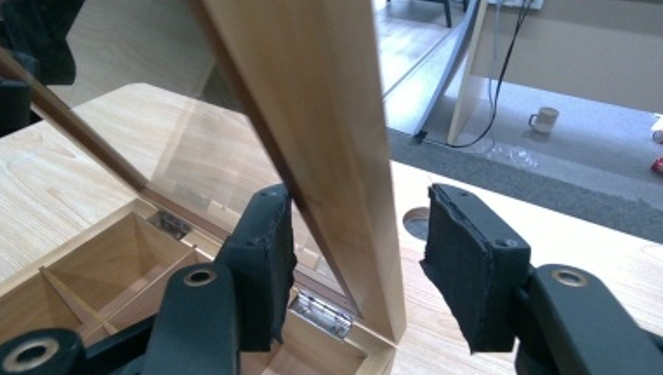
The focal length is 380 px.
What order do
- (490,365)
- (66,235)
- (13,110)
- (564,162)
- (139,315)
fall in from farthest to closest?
(564,162) > (66,235) > (490,365) > (139,315) > (13,110)

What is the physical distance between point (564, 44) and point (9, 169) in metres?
1.501

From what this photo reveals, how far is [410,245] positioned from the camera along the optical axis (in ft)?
1.184

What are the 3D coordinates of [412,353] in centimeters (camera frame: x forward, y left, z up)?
(27.9, -6.0, -12.3)

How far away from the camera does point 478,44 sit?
139.3cm

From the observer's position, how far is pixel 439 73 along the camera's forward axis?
2282 millimetres

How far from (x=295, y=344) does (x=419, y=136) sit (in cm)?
159.0

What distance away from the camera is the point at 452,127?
1.636m

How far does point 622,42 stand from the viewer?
1.198 metres

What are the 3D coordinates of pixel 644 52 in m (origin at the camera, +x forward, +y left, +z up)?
(1.192, -0.993, 0.426)

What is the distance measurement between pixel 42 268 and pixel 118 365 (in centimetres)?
24.2

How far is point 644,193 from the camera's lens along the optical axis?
144.8 centimetres

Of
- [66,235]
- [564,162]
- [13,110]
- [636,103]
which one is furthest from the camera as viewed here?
[564,162]

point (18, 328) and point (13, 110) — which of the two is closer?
point (13, 110)

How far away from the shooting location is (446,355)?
0.277 m

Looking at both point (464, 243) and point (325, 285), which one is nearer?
point (464, 243)

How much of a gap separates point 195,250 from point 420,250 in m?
0.204

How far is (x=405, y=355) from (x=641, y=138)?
2075mm

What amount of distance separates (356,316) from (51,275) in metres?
0.198

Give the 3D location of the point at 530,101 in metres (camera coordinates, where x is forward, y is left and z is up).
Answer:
(2.023, -1.068, 0.461)

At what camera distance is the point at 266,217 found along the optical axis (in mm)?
82

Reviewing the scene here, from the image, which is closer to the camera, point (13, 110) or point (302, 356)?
point (13, 110)

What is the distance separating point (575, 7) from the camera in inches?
47.03
